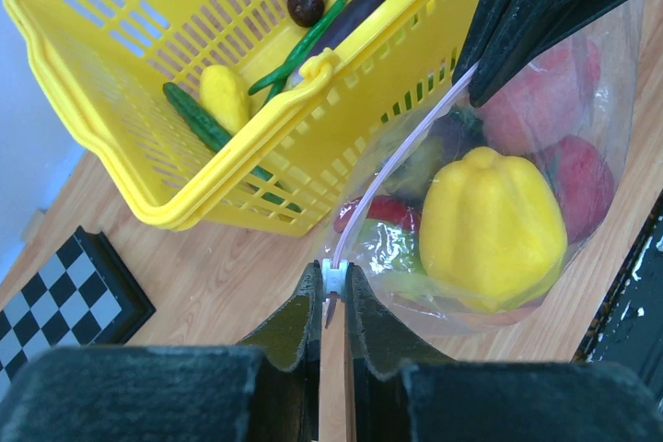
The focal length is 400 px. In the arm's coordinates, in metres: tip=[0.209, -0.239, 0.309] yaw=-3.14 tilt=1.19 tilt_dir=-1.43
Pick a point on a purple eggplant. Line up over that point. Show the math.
Purple eggplant: pixel (328, 39)
Going straight down, the gripper lands at: (424, 316)
Error right in the image ≈ -0.093 m
Error up in the image ≈ 0.325 m
Image right, in the arm's axes = (cos(yaw), sin(yaw)) = (cos(-3.14), sin(-3.14)) = (-1.000, -0.002)
Image up, in the arm's axes = (-sin(yaw), cos(yaw)) = (0.002, -1.000)
Move = error right × image right + error up × image up = -0.093 × (-1.000, -0.002) + 0.325 × (0.002, -1.000) = (0.094, -0.325) m
Goal = tip + move = (0.209, -0.239) + (0.094, -0.325) = (0.303, -0.564) m
Distance to move = √(0.094² + (-0.325)²) = 0.338 m
Lined up to begin with (within 0.02 m)? 0.338 ≥ 0.02, so no
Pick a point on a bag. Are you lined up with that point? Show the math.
Bag: pixel (485, 181)
Going straight down, the gripper lands at: (424, 316)
Error right in the image ≈ 0.059 m
Error up in the image ≈ 0.051 m
Image right, in the arm's axes = (cos(yaw), sin(yaw)) = (cos(-3.14), sin(-3.14)) = (-1.000, -0.002)
Image up, in the arm's axes = (-sin(yaw), cos(yaw)) = (0.002, -1.000)
Move = error right × image right + error up × image up = 0.059 × (-1.000, -0.002) + 0.051 × (0.002, -1.000) = (-0.059, -0.051) m
Goal = tip + move = (0.209, -0.239) + (-0.059, -0.051) = (0.150, -0.290) m
Distance to move = √((-0.059)² + (-0.051)²) = 0.078 m
Lined up (within 0.02 m)? 0.078 ≥ 0.02, so no
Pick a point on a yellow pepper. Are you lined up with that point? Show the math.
Yellow pepper: pixel (494, 244)
Going straight down, the gripper lands at: (424, 316)
Error right in the image ≈ 0.061 m
Error up in the image ≈ 0.022 m
Image right, in the arm's axes = (cos(yaw), sin(yaw)) = (cos(-3.14), sin(-3.14)) = (-1.000, -0.002)
Image up, in the arm's axes = (-sin(yaw), cos(yaw)) = (0.002, -1.000)
Move = error right × image right + error up × image up = 0.061 × (-1.000, -0.002) + 0.022 × (0.002, -1.000) = (-0.061, -0.022) m
Goal = tip + move = (0.209, -0.239) + (-0.061, -0.022) = (0.148, -0.261) m
Distance to move = √((-0.061)² + (-0.022)²) = 0.065 m
Lined up (within 0.02 m)? 0.065 ≥ 0.02, so no
